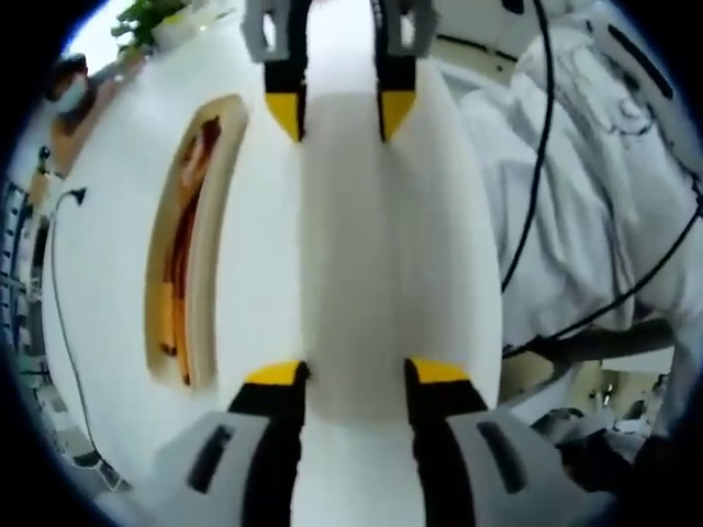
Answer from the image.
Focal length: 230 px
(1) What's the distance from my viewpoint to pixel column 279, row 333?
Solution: approx. 12.6 cm
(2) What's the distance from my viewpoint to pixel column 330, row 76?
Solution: approx. 16.7 cm
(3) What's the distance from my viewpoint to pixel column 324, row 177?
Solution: approx. 14.4 cm
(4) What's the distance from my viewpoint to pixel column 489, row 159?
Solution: approx. 14.8 cm
